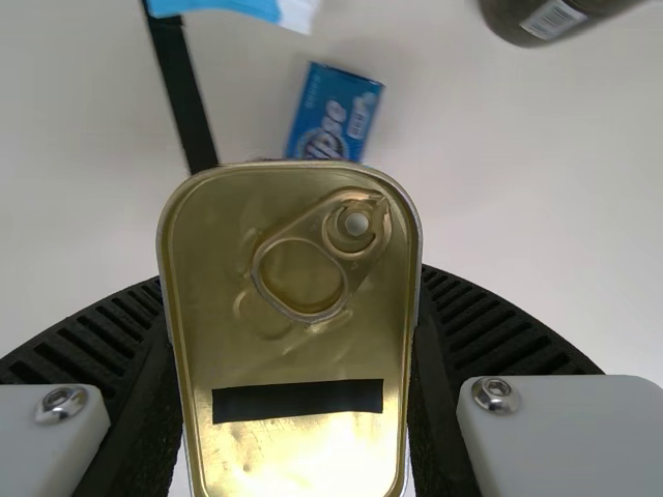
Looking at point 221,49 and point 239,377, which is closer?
point 239,377

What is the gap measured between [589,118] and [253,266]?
0.227 metres

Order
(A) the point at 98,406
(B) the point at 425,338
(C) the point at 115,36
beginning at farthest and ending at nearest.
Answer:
1. (C) the point at 115,36
2. (B) the point at 425,338
3. (A) the point at 98,406

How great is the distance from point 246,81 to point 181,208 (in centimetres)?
16.4

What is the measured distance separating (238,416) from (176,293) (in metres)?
0.031

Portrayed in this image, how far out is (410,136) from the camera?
22.6cm

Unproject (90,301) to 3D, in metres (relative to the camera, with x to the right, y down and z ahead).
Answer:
(-0.143, 0.032, 0.238)

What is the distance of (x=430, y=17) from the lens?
0.217 meters

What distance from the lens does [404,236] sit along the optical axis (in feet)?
0.280

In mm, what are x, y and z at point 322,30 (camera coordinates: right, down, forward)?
(-5, -117, 217)

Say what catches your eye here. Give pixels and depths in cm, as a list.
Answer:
- tin (300, 353): 8.9 cm

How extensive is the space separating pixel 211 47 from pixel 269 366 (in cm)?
19.4

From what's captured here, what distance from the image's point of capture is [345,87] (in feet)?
0.663

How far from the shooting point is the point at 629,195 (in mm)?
232

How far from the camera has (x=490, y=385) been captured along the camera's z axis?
6.5 cm

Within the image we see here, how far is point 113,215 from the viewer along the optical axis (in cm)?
23.1

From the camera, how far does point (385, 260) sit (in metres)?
0.086

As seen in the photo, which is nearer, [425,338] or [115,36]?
[425,338]
